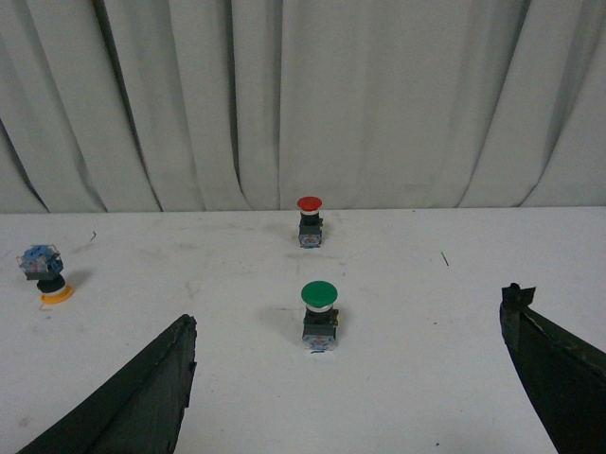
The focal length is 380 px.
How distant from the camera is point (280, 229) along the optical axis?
0.664 meters

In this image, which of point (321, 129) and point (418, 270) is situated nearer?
point (418, 270)

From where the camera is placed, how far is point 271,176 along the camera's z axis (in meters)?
0.670

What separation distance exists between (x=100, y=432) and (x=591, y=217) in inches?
32.57

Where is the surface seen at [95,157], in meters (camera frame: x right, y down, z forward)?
(-0.361, -0.129, 0.649)

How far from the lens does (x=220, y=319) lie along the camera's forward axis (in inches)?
18.73

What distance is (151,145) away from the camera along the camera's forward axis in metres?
0.631

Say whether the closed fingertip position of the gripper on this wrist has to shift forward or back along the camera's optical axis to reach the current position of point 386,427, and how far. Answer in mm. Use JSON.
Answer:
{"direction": "forward", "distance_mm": 248}

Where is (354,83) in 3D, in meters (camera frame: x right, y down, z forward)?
(0.077, -0.224, 0.570)

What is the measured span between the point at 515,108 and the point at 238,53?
433mm

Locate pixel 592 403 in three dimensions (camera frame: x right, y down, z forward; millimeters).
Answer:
(57, 34, 73)

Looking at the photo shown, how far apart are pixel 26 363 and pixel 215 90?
0.434m

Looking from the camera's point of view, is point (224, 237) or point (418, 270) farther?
point (224, 237)

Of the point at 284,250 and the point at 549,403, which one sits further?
the point at 284,250

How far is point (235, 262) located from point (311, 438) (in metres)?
0.299

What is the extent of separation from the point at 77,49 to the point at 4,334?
40.5 cm

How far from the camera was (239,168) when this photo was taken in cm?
66.4

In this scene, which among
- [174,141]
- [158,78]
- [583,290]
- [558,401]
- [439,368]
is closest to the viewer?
[558,401]

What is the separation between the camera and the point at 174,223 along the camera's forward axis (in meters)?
0.691

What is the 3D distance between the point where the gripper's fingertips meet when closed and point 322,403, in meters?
0.308

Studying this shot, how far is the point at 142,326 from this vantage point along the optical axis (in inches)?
18.45

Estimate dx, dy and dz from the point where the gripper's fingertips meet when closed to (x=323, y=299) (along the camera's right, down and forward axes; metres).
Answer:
(0.013, 0.049, 0.297)

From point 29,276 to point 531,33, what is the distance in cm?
74.9

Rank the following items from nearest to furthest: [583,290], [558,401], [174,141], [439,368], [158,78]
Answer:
[558,401] → [439,368] → [583,290] → [158,78] → [174,141]

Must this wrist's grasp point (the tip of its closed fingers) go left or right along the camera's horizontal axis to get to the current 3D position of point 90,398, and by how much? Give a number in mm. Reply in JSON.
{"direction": "left", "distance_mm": 47}

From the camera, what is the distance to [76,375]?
40.7 cm

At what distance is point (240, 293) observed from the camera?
1.700 feet
